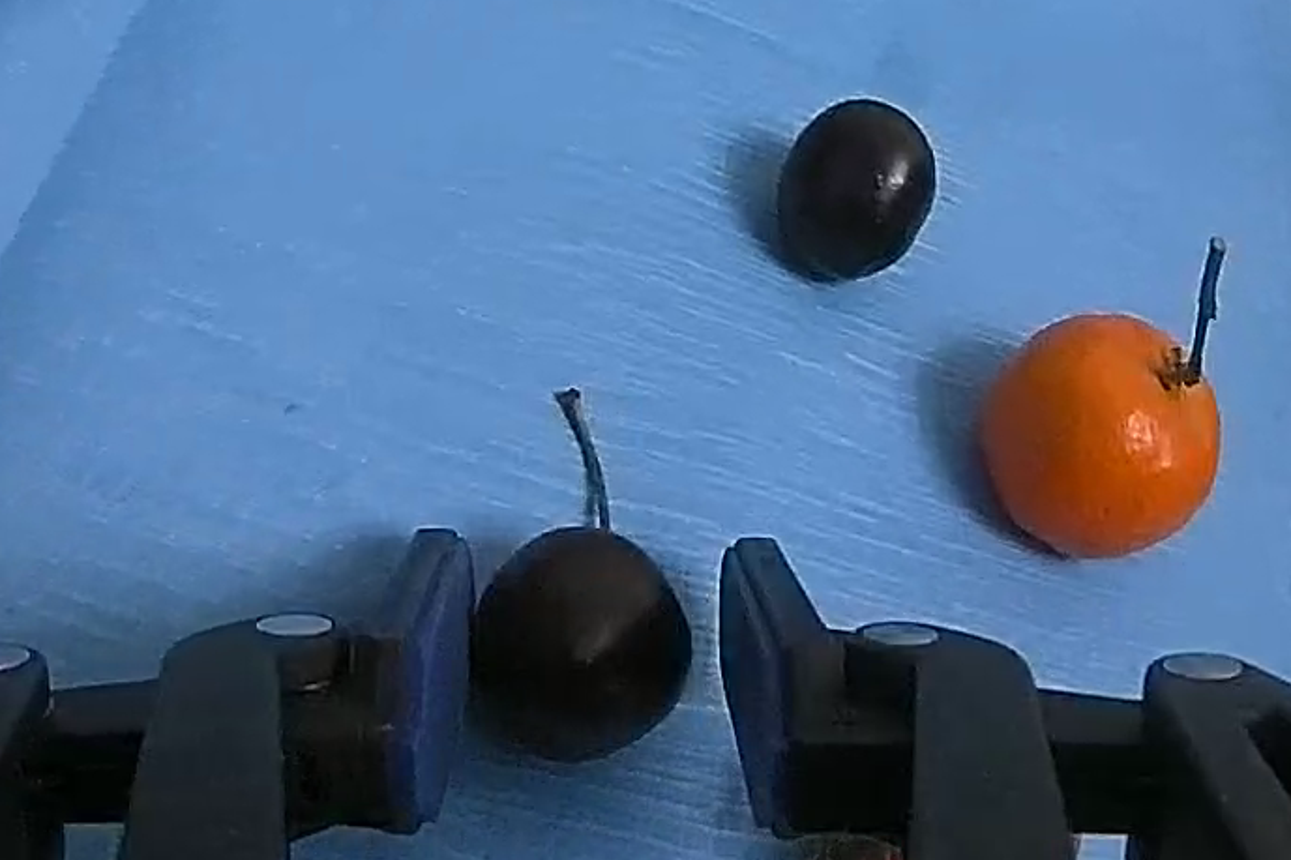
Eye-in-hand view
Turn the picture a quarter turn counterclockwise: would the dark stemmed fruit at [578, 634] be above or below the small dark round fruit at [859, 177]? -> below
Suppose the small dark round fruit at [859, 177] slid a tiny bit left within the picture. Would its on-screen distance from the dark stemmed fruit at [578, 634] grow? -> no
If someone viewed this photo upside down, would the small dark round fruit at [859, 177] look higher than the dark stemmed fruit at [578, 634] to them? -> no
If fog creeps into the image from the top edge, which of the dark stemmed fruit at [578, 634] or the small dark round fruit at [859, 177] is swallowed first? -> the small dark round fruit
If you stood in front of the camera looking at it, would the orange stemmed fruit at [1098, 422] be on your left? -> yes
